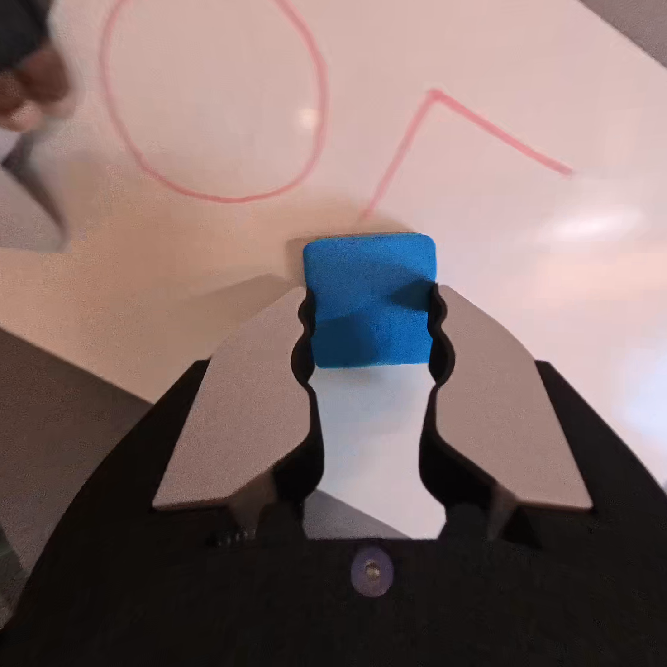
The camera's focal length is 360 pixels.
Does the point at <52, 516> appear deeper in the image than the blue eraser seen at <368, 300>? Write 1 for yes and 0 for no. 1
the depth at the angled stroke seen at <502, 135>? 5.2 inches.
Depth ordering question: the white whiteboard seen at <478, 46> in front of the point at <35, 141> relative to the camera? Write 1 for yes and 0 for no. 1
